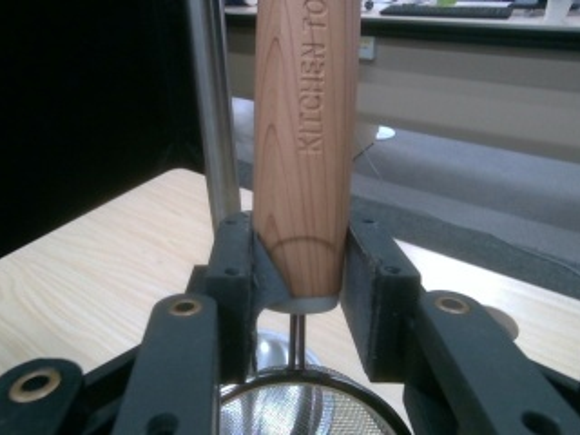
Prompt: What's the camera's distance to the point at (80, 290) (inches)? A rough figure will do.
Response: Around 18 inches.

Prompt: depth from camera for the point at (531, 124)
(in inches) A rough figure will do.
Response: Roughly 55 inches.

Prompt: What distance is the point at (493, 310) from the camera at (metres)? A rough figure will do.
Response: It's roughly 0.42 metres from the lens.

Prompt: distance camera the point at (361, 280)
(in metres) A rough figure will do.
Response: Roughly 0.08 metres from the viewpoint.

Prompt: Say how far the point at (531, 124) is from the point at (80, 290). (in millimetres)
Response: That's roughly 1482 millimetres.

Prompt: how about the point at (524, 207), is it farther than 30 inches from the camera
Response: yep

